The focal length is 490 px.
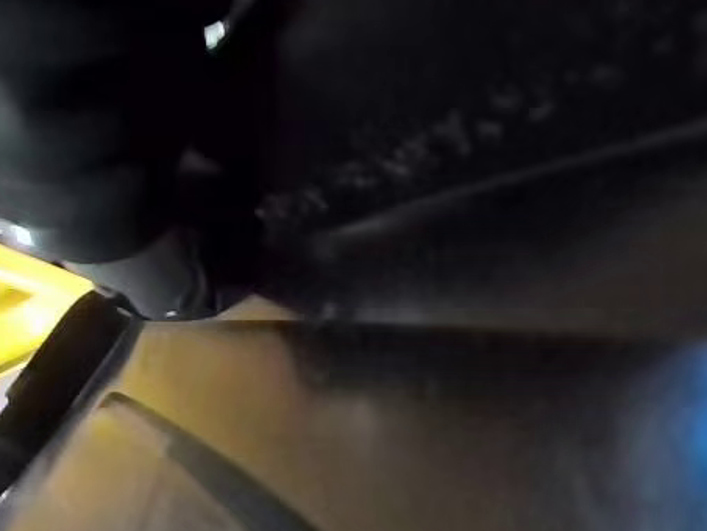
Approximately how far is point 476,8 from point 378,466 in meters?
0.057

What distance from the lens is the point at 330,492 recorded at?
0.067 meters

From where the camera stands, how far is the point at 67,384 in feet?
0.576

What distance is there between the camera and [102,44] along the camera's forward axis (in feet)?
0.214

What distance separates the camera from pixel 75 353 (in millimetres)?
175

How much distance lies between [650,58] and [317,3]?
39 millimetres

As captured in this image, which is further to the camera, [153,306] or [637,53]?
[153,306]

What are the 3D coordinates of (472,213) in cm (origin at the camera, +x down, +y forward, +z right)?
(-0.7, 7.2, 1.6)

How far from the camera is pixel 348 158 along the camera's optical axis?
0.261ft

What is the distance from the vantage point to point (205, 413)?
0.094 meters

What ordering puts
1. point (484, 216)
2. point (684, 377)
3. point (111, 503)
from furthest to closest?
point (111, 503), point (484, 216), point (684, 377)

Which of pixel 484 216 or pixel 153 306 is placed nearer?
pixel 484 216

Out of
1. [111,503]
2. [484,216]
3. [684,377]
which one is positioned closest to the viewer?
[684,377]

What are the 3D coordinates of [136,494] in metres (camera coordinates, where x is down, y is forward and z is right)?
(0.046, 0.093, -0.044)

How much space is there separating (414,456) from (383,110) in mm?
48

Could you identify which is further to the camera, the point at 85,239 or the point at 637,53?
the point at 85,239

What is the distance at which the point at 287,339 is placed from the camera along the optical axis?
88 mm

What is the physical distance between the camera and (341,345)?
0.258ft

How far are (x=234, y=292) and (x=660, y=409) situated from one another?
7.8cm

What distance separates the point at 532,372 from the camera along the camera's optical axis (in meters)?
0.058

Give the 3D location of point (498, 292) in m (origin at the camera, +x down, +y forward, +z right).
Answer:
(0.004, 0.065, 0.018)

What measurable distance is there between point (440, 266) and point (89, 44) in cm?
5.6

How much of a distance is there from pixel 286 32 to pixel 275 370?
0.054 m
